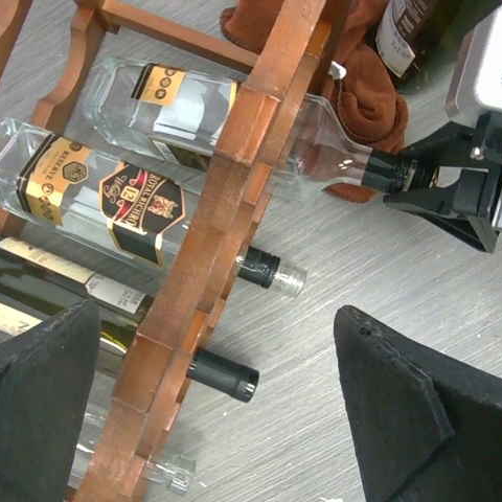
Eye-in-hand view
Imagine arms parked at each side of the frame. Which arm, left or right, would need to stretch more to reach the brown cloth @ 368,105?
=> left
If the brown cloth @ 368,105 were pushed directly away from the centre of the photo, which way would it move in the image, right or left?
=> right
